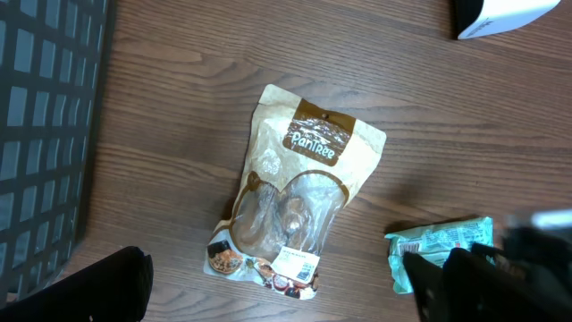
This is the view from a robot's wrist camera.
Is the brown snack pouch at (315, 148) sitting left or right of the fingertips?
Right.
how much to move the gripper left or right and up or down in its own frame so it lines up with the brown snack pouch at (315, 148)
Right by 32 millimeters, then down by 60 millimeters.
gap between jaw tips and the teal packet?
316 millimeters.
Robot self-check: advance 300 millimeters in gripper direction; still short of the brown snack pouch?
No.
